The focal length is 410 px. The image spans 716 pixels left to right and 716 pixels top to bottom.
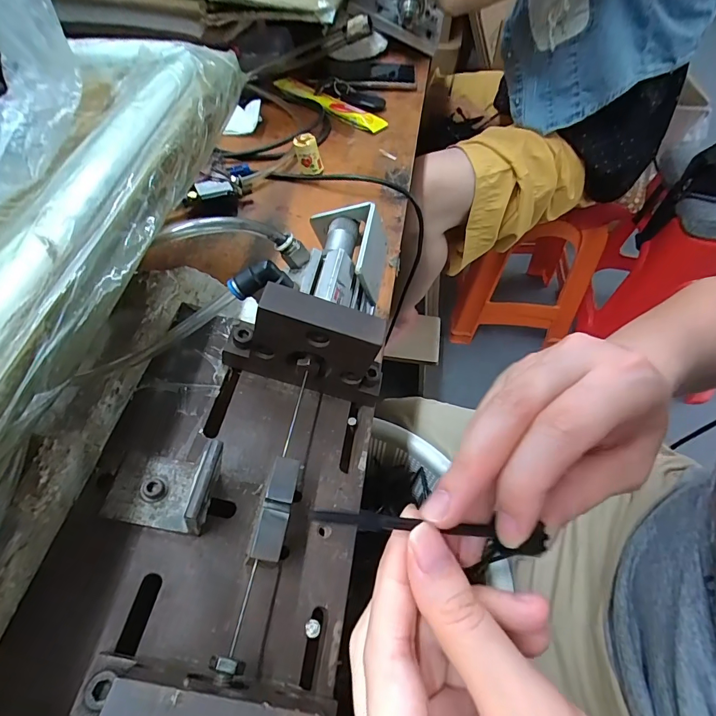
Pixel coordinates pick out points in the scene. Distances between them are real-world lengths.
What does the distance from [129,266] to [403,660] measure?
0.652ft

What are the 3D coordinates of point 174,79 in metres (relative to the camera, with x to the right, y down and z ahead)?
(-0.122, -0.185, 0.271)

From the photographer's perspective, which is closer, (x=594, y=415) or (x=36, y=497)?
(x=594, y=415)

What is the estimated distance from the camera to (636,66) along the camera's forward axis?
640mm

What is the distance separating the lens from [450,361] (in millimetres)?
1319

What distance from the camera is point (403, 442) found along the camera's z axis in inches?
19.09

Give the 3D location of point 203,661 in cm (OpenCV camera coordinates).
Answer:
(-7.1, 13.9, 18.8)

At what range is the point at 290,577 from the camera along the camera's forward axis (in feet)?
0.709

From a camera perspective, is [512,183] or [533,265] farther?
[533,265]

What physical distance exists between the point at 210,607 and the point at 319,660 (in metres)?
0.060

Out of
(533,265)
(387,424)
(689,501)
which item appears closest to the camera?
(689,501)

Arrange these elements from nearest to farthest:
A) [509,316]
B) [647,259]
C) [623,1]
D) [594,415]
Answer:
[594,415] < [623,1] < [647,259] < [509,316]

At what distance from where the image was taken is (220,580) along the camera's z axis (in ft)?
0.679

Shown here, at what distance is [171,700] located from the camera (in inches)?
5.04

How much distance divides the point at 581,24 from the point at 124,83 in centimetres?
71.3

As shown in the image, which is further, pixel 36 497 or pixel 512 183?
pixel 512 183

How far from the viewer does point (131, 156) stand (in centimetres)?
22.1

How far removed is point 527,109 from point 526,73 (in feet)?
0.234

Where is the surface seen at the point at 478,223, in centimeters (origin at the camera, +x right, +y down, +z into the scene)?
(20.9, -23.4, 71.2)

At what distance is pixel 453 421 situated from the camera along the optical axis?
524mm

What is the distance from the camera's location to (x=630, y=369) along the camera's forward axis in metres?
0.151

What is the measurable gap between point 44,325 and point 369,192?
0.375m

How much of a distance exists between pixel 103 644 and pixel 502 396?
0.203m
